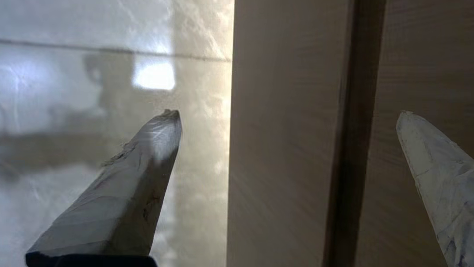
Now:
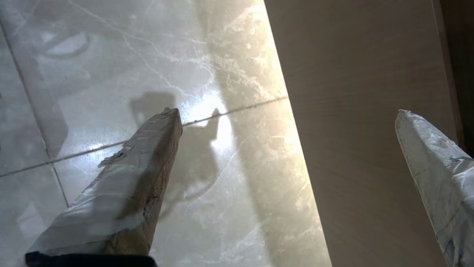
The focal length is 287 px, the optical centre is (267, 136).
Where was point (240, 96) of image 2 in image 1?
[191, 44]
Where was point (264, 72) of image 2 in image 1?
[222, 29]
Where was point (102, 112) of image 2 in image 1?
[36, 5]
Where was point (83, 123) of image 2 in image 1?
[8, 8]
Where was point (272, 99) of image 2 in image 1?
[222, 59]
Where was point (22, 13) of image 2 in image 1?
out of view
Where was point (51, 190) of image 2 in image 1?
out of view
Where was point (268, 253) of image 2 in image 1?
[174, 205]
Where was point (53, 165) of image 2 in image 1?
out of view
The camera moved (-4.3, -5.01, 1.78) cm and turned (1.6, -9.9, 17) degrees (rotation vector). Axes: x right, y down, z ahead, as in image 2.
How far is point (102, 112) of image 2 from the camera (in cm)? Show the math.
Same point in image 1: (36, 5)
Lens distortion: too large to triangulate
Depth by eye ~ 52.4 cm
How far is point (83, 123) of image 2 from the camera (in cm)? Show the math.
Same point in image 1: (8, 8)
Lens distortion: small
Without the rotation = (8, 8) rotated by (-1.6, 9.9, -17) degrees = (67, 96)
Disparity in y = 96 - 123 = -27 px
Pixels from centre = 96 - 136 = -40 px
Depth = (focal length * move down - pixels from centre * move ahead) / disparity = (287 * (-5.01) - (-40) * 1.78) / (-27) = (-1437.87 - (-71.2)) / (-27) = -1366.67 / (-27) = 50.6 cm
